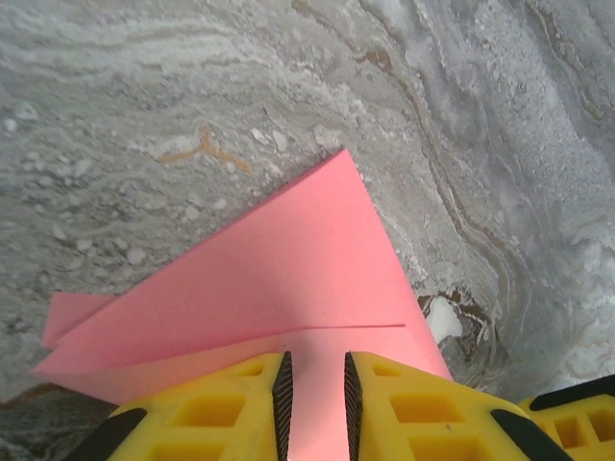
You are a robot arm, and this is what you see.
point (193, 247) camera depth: 0.08 m
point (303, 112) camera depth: 0.10 m
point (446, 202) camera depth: 0.13 m
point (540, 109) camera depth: 0.17 m
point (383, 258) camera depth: 0.11 m
